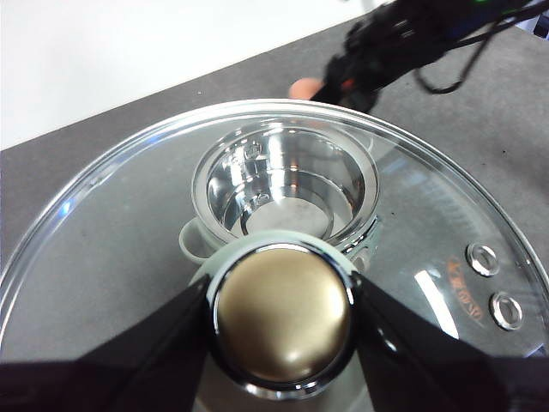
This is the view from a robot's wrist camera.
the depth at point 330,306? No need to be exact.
11 cm

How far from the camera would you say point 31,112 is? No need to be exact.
72 cm

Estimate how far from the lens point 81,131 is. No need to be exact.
76 cm

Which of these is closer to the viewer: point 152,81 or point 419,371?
point 419,371

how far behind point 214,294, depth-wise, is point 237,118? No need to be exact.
9 cm

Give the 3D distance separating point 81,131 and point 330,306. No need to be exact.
79 cm

